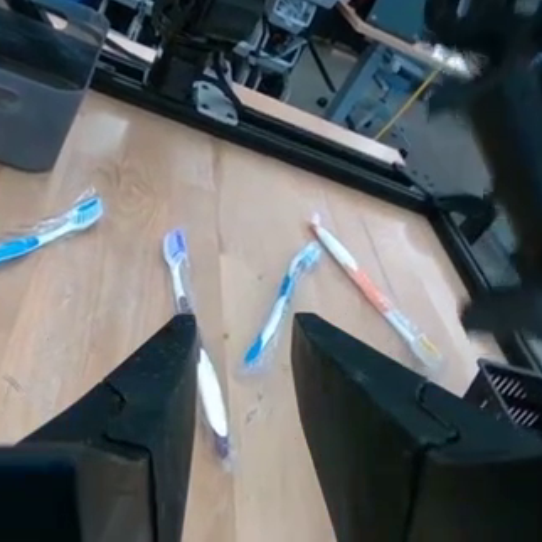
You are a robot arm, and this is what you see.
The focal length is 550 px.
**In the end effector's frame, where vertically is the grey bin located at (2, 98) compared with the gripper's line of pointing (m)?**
0.014 up

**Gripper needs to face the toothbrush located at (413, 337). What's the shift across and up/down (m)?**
0.186 to the right / 0.193 down

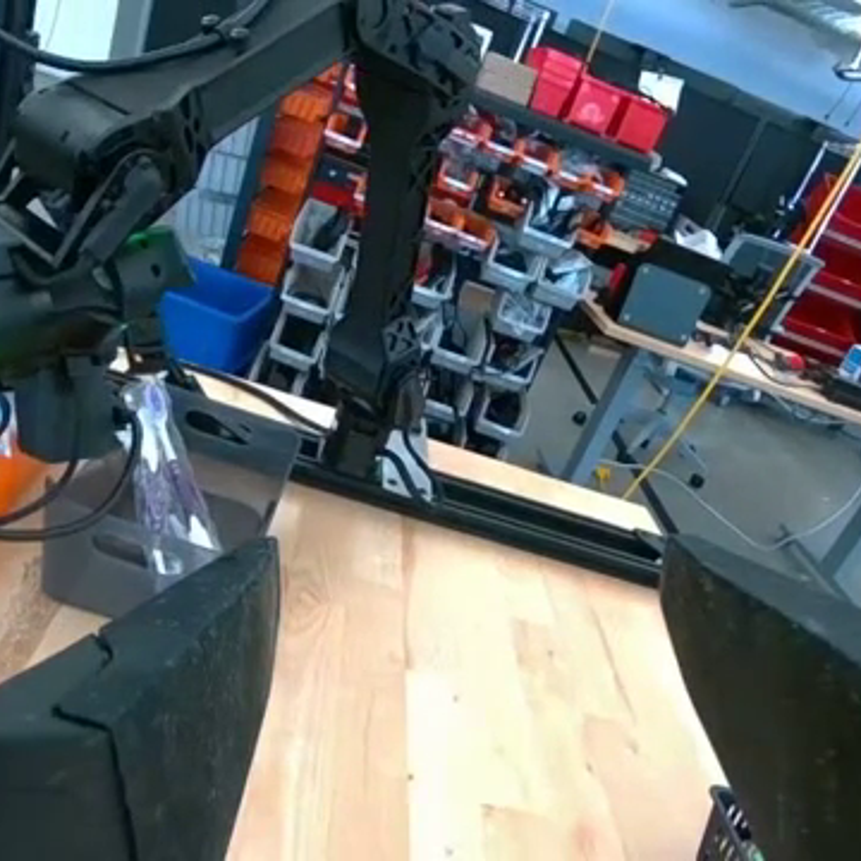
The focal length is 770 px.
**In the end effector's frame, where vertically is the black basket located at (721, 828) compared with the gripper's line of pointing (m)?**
0.324 down

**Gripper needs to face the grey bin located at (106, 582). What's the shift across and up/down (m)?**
0.194 to the left / 0.201 down

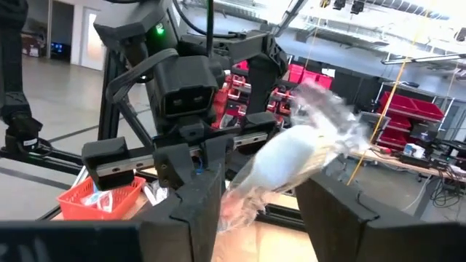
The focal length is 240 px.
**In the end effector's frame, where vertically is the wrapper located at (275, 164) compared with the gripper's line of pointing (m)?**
0.016 up

